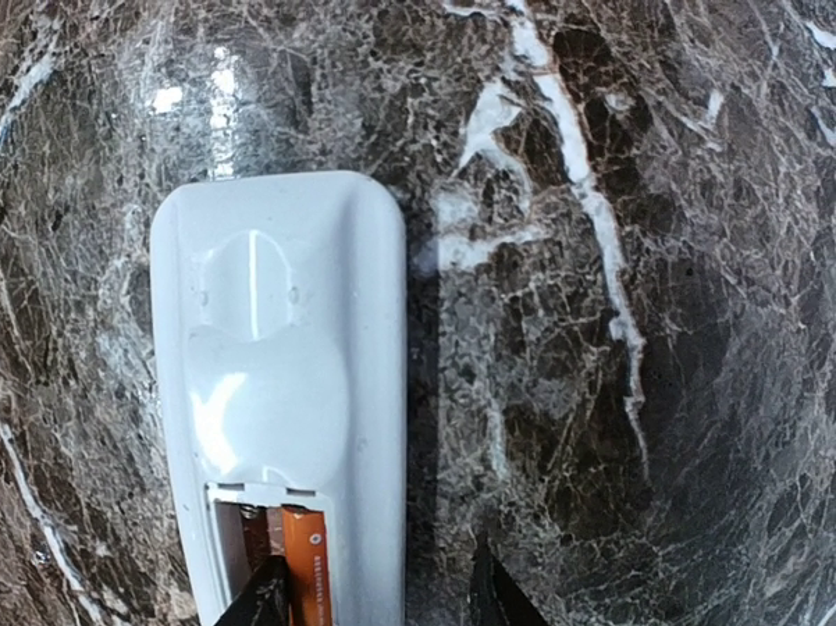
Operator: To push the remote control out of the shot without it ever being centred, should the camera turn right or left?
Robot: right
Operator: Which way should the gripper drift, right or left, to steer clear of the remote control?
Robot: right
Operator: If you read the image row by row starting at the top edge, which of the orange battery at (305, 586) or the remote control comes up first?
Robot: the remote control
